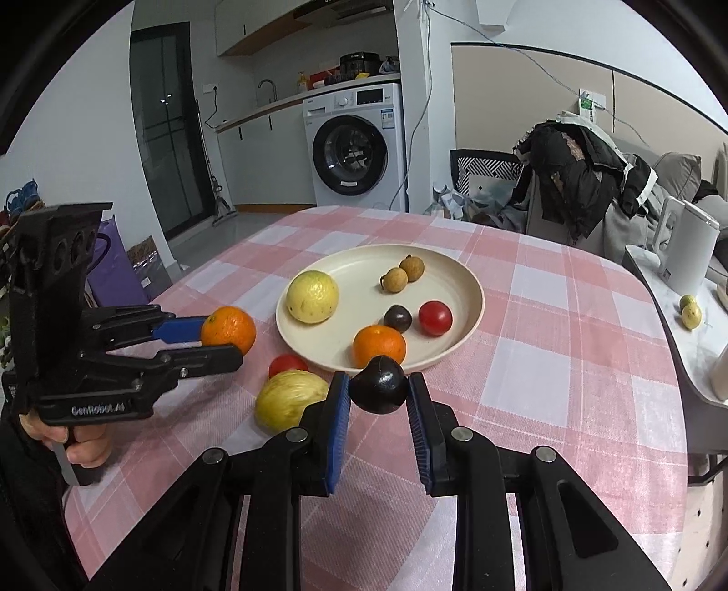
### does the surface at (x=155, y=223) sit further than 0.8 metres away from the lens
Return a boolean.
True

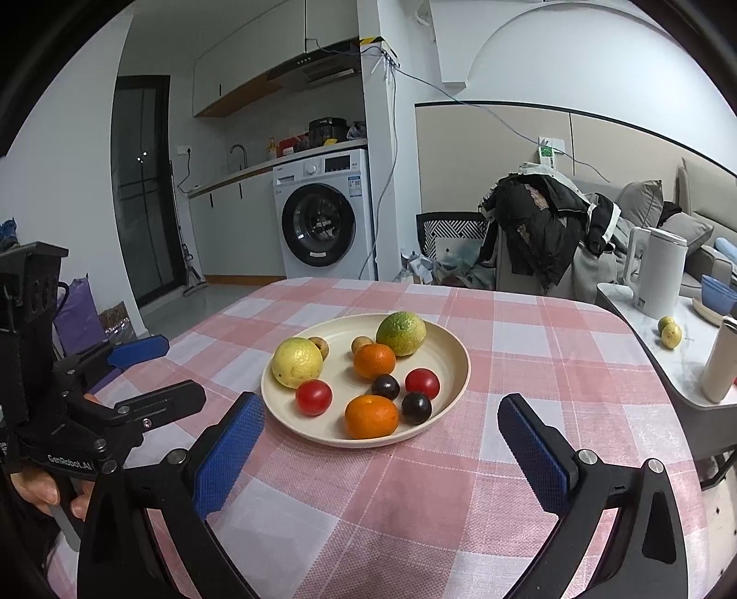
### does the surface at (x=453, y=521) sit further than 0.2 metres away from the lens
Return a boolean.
False

